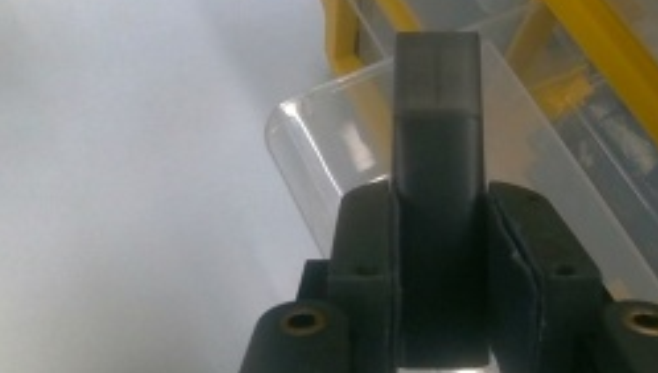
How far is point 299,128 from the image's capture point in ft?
0.55

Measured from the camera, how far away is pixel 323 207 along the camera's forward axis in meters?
0.16

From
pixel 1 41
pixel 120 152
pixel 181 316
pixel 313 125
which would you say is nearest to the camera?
pixel 313 125

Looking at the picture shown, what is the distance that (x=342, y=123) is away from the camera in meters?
0.17

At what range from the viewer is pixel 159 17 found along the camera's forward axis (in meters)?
0.43

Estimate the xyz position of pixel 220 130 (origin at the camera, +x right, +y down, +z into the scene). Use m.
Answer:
(-0.071, -0.037, 0.393)

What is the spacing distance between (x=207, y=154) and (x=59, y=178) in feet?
0.30

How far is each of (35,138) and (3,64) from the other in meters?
0.07

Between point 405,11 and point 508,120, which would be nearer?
point 508,120

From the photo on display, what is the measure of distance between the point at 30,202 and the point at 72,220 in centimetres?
3.0

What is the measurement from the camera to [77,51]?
418mm

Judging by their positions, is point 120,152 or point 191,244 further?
point 120,152

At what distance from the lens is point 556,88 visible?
0.870ft

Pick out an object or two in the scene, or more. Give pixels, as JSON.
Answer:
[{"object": "dark rectangular block", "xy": [437, 205]}]

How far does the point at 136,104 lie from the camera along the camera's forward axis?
0.40 m

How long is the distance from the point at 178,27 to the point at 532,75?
0.28 meters

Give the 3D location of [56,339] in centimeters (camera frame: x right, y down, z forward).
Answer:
(-15.0, 8.6, 33.5)

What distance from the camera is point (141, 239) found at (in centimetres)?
36.0
